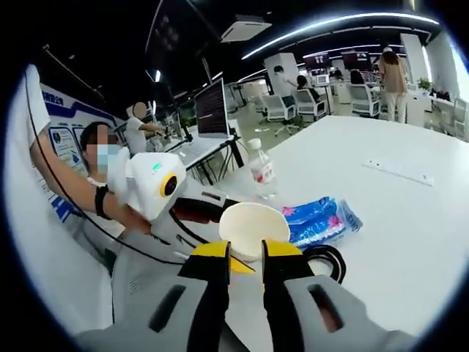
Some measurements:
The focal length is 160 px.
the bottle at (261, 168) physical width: 55 mm
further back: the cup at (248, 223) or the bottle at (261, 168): the bottle
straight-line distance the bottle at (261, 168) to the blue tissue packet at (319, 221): 191 mm
